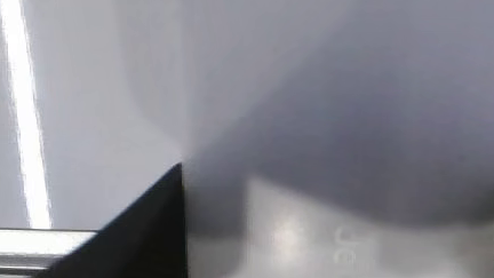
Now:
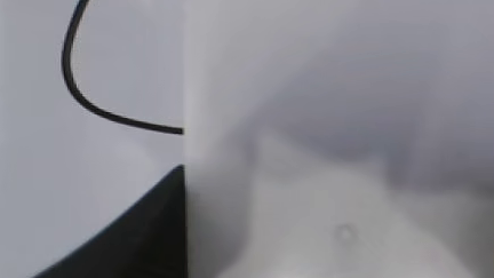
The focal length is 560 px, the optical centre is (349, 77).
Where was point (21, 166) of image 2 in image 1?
out of view
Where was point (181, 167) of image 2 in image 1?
on the gripper
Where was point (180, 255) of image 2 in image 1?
on the gripper
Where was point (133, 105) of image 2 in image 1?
out of view
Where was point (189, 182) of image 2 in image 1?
on the gripper
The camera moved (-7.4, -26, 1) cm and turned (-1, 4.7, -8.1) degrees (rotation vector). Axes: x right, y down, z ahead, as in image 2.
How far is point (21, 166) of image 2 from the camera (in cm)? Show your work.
In image 1: out of view, so can't triangulate
Estimated depth ≈ 13.9 cm
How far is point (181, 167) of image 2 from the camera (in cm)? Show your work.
In image 1: it moves with the camera, so can't triangulate
Estimated depth ≈ 11.1 cm
